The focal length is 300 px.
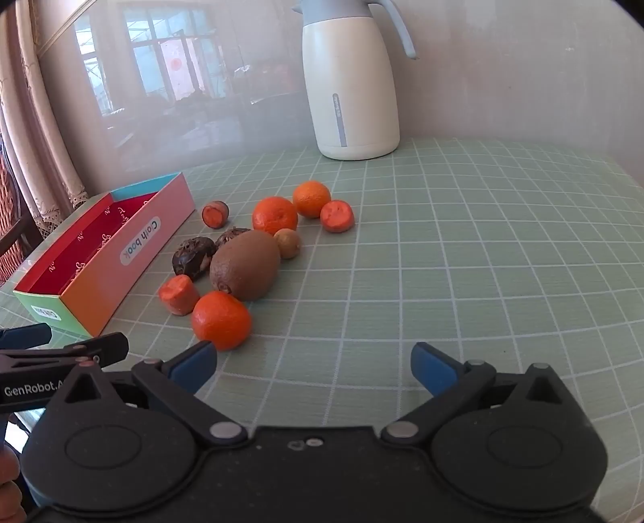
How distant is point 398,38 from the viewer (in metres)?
0.361

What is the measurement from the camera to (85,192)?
678mm

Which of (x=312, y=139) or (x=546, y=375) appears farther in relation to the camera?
(x=312, y=139)

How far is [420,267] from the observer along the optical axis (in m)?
0.221

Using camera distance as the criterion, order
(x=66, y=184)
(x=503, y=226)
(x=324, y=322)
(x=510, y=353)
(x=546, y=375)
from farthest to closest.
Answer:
(x=66, y=184), (x=503, y=226), (x=324, y=322), (x=510, y=353), (x=546, y=375)

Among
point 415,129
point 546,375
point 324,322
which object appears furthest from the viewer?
point 415,129

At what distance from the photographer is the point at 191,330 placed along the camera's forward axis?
0.215 metres

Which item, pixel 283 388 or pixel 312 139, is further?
pixel 312 139

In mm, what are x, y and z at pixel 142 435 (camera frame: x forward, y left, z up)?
(48, 36, -34)

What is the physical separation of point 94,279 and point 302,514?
0.280m

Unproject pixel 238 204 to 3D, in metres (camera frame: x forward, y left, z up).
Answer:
(0.371, 0.101, 0.090)

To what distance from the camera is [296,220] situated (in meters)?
0.272

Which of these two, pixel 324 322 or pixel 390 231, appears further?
pixel 390 231

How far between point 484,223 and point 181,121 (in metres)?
0.600

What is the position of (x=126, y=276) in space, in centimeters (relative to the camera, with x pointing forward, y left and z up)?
(26.6, 19.7, -0.2)

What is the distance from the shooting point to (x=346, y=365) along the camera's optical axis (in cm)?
17.0

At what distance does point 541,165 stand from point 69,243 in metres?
0.687

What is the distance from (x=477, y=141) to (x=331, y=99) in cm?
24.2

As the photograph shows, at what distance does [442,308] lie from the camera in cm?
18.6

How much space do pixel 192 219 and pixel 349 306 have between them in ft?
0.865

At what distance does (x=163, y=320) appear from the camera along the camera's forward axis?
0.751ft

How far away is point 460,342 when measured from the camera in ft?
0.538

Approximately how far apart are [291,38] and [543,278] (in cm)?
51.1
